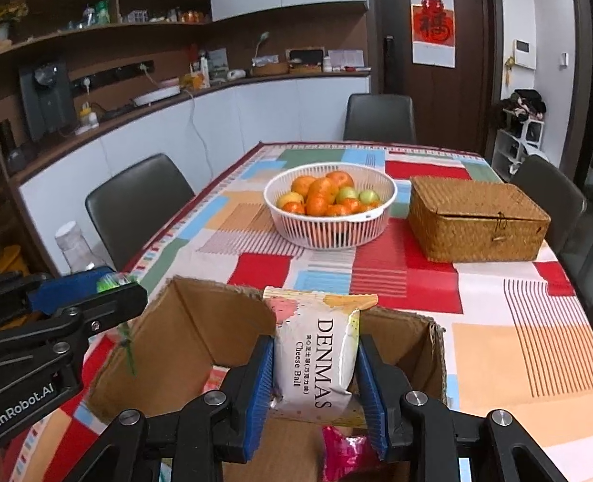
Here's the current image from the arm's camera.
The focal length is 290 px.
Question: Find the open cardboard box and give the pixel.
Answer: (196, 317)

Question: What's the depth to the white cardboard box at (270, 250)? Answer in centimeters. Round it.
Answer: Not in the image.

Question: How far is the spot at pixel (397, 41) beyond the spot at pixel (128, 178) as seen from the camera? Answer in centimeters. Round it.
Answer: Approximately 93 centimetres.

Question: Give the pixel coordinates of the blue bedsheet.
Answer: Not in view.

